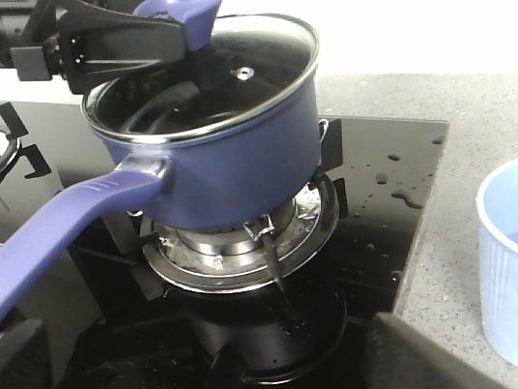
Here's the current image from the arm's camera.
Relative to where the hand is now, is the light blue ribbed cup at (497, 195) left or right? Tell me briefly. Answer: Right, that's it.
Find the distance between the light blue ribbed cup and the camera. I need it in cm. Answer in a sentence. Answer: It's roughly 25.8 centimeters from the lens.
